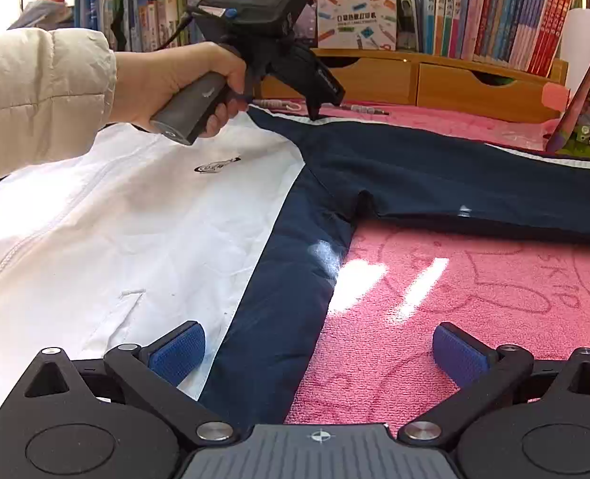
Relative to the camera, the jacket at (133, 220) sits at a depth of 24cm.
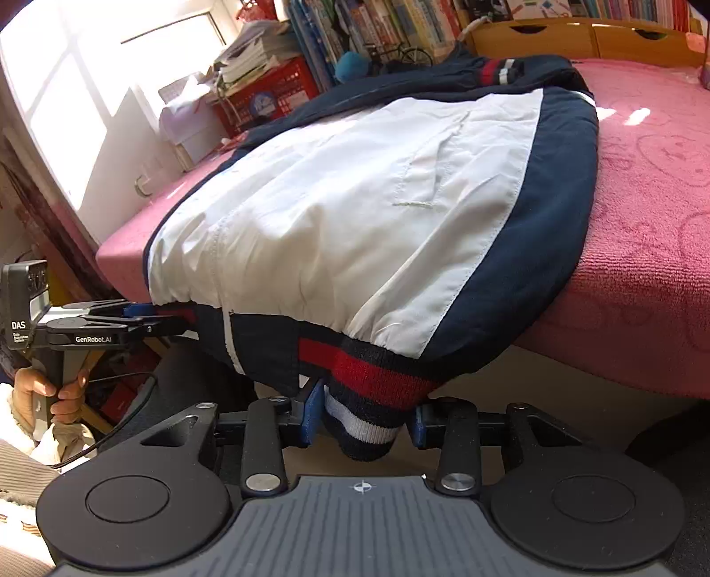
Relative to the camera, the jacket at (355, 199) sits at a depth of 15cm.
